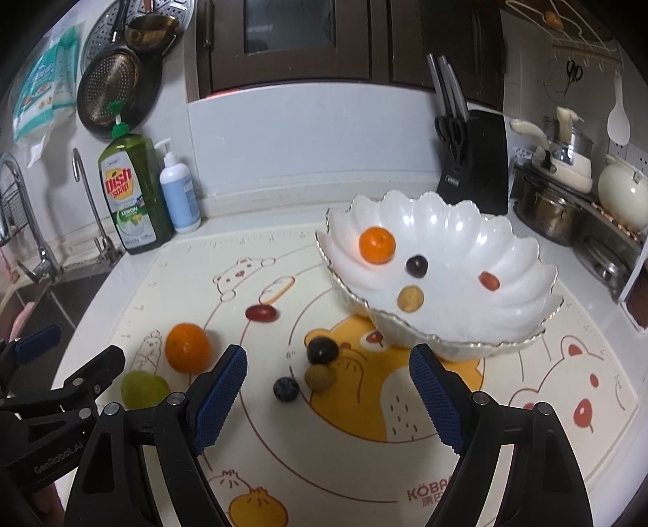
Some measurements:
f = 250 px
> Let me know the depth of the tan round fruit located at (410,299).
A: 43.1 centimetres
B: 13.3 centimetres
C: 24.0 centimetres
C
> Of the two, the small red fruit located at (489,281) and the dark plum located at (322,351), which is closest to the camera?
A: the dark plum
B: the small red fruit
A
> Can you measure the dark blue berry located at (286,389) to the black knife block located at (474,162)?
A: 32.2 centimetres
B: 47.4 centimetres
B
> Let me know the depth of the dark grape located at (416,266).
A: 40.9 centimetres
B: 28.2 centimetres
B
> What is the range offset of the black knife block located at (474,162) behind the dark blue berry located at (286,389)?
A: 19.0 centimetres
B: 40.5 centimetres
A
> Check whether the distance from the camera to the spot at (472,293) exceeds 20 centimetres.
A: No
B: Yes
B
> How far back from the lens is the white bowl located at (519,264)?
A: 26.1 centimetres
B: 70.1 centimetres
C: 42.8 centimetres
A
